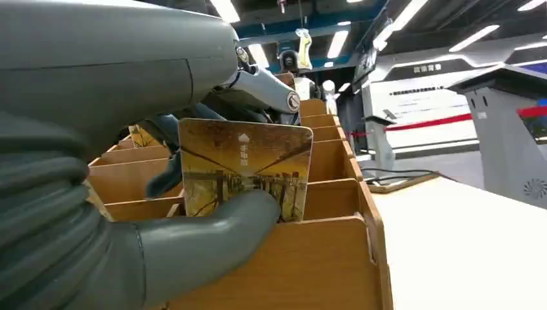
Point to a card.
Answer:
[246,169]

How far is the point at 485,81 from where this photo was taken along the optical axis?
40.36 inches
